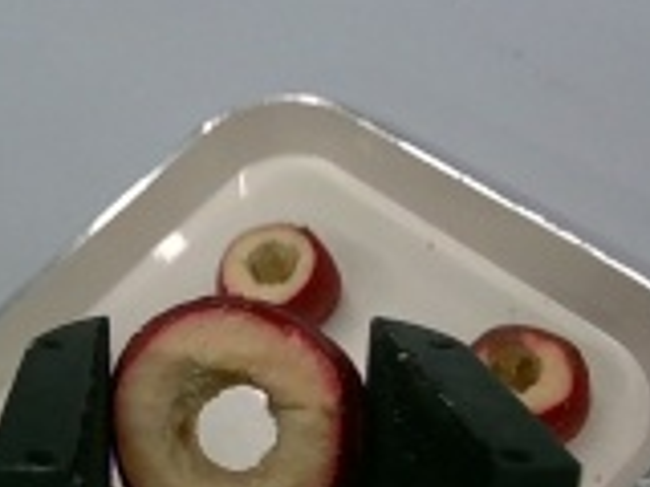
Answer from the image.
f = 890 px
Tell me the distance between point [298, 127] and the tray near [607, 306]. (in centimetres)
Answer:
9.9 centimeters
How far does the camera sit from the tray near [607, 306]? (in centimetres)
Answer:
21.2 centimeters
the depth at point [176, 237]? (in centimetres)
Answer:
26.1 centimeters
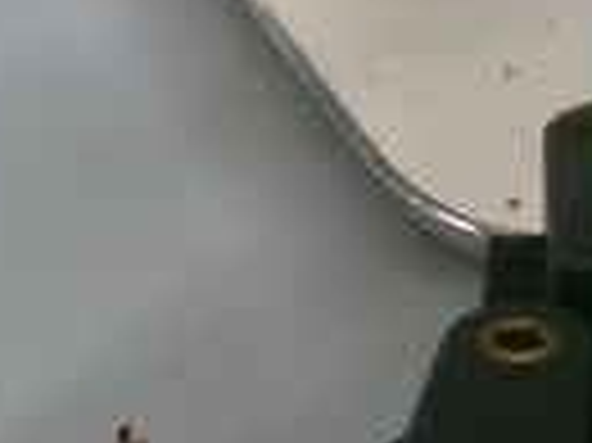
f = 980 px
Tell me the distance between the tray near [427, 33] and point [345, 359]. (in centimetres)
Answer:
6.3 centimeters
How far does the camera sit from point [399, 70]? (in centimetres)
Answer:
16.8 centimeters
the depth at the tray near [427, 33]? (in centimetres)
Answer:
17.3 centimeters
